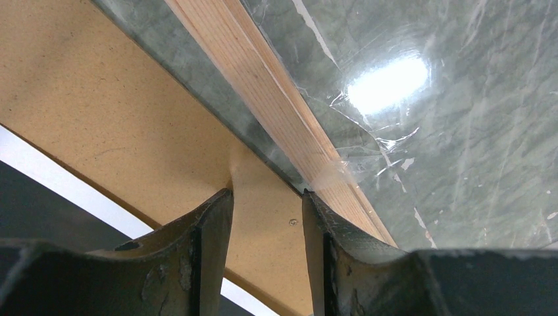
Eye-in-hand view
Question: I'm checking: pixel (149, 241) further than 0.1 meters from the camera? (Y/N)
Answer: N

Question: depth of pixel (264, 185)
Answer: 0.156 meters

Question: Looking at this photo, what's the depth of pixel (482, 192)?
Answer: 0.186 meters

Question: I'd like the distance from the camera to pixel (37, 189).
Answer: 0.136 meters

